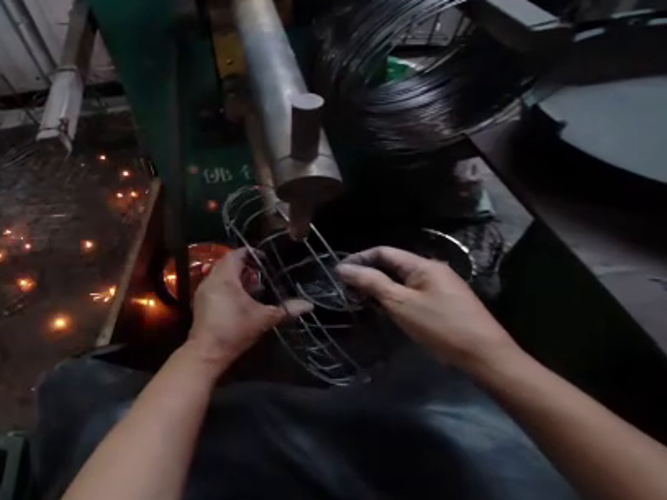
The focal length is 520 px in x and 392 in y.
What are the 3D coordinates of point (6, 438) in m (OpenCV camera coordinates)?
(-0.431, 0.349, 0.687)

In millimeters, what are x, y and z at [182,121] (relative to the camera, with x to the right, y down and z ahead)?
(-189, -220, 662)

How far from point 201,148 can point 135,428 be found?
54.0cm

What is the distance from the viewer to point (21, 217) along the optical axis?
3.856 feet

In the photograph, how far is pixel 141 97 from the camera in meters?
0.63

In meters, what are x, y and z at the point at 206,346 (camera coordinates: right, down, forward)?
(-0.104, 0.106, 0.451)

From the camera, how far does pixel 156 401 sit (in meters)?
0.40

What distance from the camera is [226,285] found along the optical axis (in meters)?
0.49

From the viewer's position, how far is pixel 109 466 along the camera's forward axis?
36.1cm

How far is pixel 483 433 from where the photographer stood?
1.788 feet

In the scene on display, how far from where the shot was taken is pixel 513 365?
1.244 feet

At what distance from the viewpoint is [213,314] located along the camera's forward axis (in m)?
0.47

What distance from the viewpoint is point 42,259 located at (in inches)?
46.39
